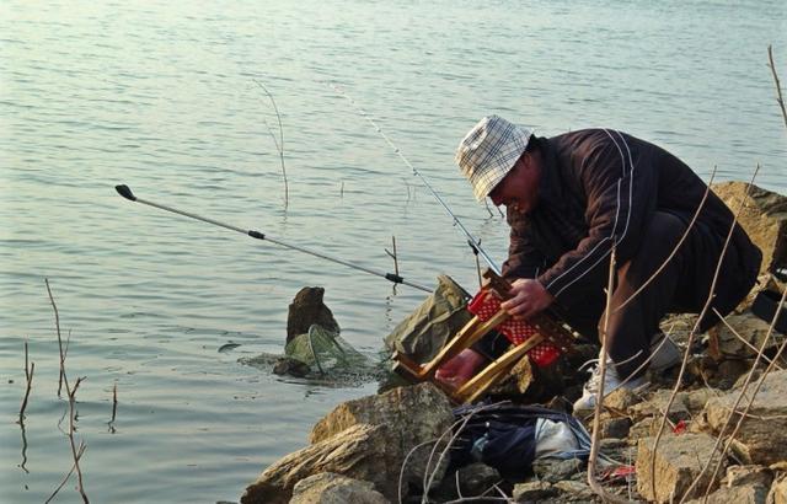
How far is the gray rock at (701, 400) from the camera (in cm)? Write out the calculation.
Endpoints: (686, 403), (721, 392)
Actual size ≈ 13.3 cm
Size in pixels = sqrt((721 - 686)^2 + (403 - 392)^2) = 37 px
Focal length ≈ 1360 px
Depth = focal length * actual size / size in pixels = 1360 * 13.3 / 37 = 488.9 cm
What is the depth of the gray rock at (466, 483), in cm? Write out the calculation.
Endpoints: (431, 493), (502, 481)
Actual size ≈ 23.5 cm
Size in pixels = sqrt((502 - 431)^2 + (493 - 481)^2) = 72 px
Depth = focal length * actual size / size in pixels = 1360 * 23.5 / 72 = 443.9 cm
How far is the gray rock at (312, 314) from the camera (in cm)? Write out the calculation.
Endpoints: (324, 288), (287, 345)
Actual size ≈ 35.9 cm
Size in pixels = sqrt((324 - 287)^2 + (345 - 288)^2) = 68 px
Depth = focal length * actual size / size in pixels = 1360 * 35.9 / 68 = 718.0 cm
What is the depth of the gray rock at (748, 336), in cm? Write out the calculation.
Endpoints: (718, 331), (786, 346)
Actual size ≈ 28.8 cm
Size in pixels = sqrt((786 - 718)^2 + (346 - 331)^2) = 70 px
Depth = focal length * actual size / size in pixels = 1360 * 28.8 / 70 = 559.5 cm
